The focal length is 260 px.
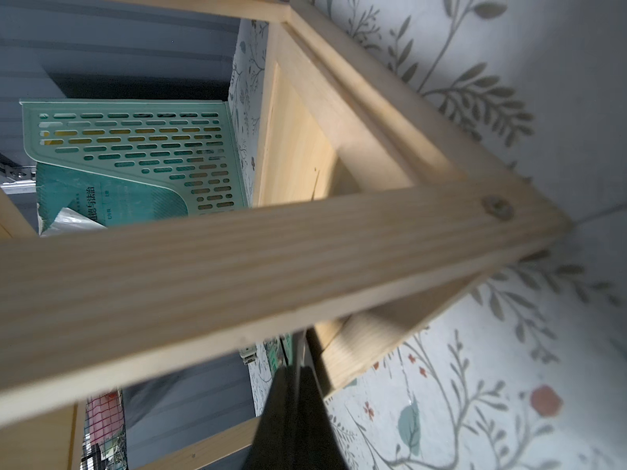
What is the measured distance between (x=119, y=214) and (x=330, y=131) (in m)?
0.360

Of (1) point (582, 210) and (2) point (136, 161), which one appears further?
(2) point (136, 161)

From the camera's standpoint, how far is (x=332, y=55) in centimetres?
11.6

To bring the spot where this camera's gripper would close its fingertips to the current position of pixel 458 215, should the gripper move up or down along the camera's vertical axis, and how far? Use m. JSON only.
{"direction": "up", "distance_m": 0.053}

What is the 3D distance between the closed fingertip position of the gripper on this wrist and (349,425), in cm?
13.9

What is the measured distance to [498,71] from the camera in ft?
0.261

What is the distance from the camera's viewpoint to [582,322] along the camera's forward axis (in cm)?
7.3

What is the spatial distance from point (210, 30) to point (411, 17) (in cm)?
35.3

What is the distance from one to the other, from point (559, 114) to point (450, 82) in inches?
1.33

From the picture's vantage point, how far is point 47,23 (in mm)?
286

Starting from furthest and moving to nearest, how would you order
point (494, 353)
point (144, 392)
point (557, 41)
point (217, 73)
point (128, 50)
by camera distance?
point (144, 392)
point (217, 73)
point (128, 50)
point (494, 353)
point (557, 41)

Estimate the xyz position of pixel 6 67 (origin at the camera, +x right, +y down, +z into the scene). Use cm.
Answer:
(-41.5, -21.1, 32.5)

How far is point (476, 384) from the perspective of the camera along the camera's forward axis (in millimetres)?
103

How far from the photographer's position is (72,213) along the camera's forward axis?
1.056ft

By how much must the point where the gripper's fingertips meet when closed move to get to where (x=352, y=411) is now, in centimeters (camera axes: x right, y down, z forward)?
(3.3, 7.0, 10.0)

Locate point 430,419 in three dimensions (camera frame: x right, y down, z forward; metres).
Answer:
(0.053, 0.079, 0.126)

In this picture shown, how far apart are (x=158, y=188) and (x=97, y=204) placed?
7.8 cm

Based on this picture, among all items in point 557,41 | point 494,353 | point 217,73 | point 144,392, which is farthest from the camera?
point 144,392

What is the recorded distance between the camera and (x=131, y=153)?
0.366 meters

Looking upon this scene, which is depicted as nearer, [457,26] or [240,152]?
[457,26]

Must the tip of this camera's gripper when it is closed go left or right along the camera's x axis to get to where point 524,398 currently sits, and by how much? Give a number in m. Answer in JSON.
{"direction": "right", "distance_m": 0.072}

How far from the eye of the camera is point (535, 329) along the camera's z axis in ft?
0.272

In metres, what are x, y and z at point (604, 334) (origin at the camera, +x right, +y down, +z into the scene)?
(0.071, 0.023, 0.070)

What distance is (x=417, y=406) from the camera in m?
0.134

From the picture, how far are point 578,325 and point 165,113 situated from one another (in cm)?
48.1

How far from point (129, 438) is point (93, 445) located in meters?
0.190

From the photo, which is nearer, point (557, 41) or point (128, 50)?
point (557, 41)
